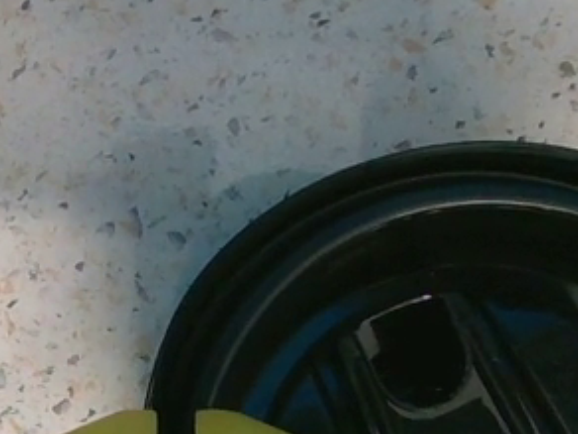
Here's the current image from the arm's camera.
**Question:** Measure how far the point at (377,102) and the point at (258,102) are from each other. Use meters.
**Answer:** I'd say 0.025m.

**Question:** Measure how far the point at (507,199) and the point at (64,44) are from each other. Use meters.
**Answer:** I'd say 0.094m.

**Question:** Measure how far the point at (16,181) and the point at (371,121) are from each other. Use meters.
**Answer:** I'd say 0.075m.

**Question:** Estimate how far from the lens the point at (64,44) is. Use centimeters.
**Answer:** It's 15.4cm away.

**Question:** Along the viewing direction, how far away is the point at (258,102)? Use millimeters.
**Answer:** Close to 162mm.

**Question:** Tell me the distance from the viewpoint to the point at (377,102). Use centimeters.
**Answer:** 16.7cm.

